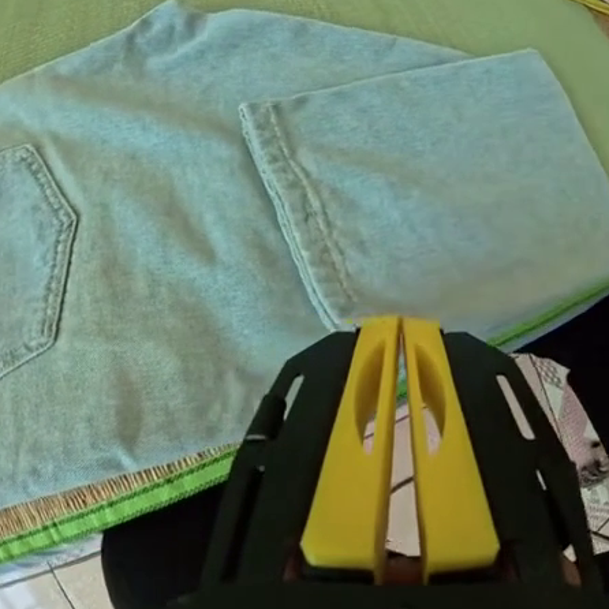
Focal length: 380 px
**Question:** Compute the depth of the surface at (172, 294) in camera coordinates. Report lengths in cm. No need to be exact.
**Answer:** 27 centimeters

**Question:** How much distance lies between the surface at (504, 258) and the surface at (490, 295), point to point, in cm? No need to be exact.
**Answer:** 4 centimeters

**Question:** Is it more than 69 centimeters from the camera to the surface at (313, 86)?
**Answer:** no

**Question:** For this image, determine the depth of the surface at (490, 295). Report lengths in cm. No need to be exact.
**Answer:** 28 centimeters

**Question:** What is the depth value of the surface at (504, 258), in cm? No need to be exact.
**Answer:** 30 centimeters

